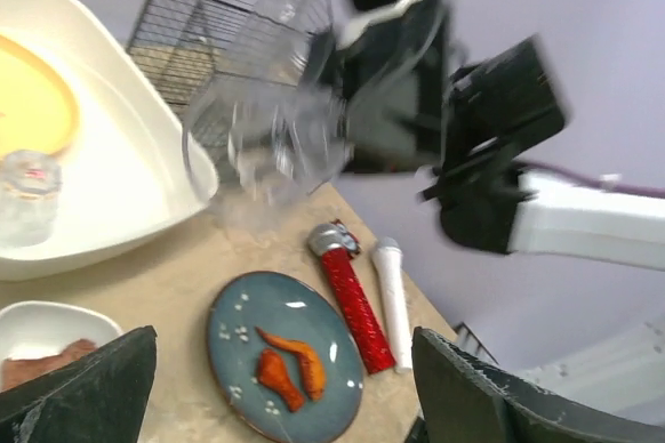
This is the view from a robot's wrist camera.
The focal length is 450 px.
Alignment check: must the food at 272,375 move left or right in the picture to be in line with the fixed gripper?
Right.
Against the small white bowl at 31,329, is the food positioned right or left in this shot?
Right.
